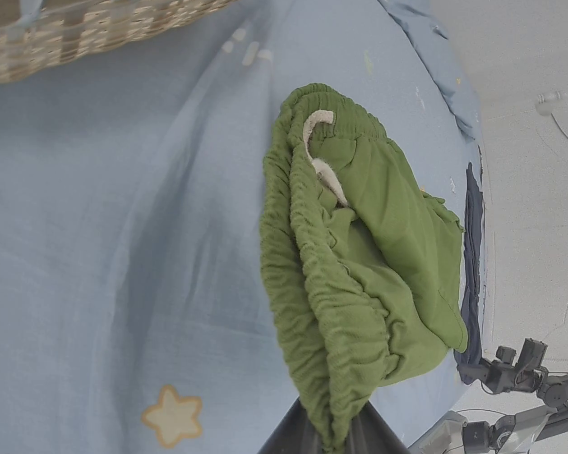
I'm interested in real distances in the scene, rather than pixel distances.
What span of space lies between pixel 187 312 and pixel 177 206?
0.06 meters

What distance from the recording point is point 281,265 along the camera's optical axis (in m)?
0.09

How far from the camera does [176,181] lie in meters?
0.13

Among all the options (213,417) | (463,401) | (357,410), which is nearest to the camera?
(357,410)

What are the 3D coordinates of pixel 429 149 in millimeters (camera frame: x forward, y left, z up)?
(405, -278, 166)

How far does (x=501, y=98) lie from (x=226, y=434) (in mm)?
1793

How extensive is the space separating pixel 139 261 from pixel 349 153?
0.467 feet

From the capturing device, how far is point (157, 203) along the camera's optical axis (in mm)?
121

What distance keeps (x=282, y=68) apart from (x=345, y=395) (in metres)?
0.23

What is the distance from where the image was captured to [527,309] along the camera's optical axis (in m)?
0.55

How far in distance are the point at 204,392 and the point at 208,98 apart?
6.99 inches

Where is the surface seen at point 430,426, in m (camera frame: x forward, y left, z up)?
(0.300, -0.284, -0.398)

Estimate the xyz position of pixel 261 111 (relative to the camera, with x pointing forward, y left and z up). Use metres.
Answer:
(0.171, 0.019, 0.086)

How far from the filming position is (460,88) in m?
0.59

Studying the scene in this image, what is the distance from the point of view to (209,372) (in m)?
0.12

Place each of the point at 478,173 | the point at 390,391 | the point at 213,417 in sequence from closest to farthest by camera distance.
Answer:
1. the point at 213,417
2. the point at 390,391
3. the point at 478,173

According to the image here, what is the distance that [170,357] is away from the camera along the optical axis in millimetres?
108

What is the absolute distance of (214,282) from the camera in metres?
0.13

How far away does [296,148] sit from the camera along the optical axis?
0.398 ft

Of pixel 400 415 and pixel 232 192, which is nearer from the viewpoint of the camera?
pixel 232 192

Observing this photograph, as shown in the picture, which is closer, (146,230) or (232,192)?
(146,230)

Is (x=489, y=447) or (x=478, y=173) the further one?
(x=478, y=173)
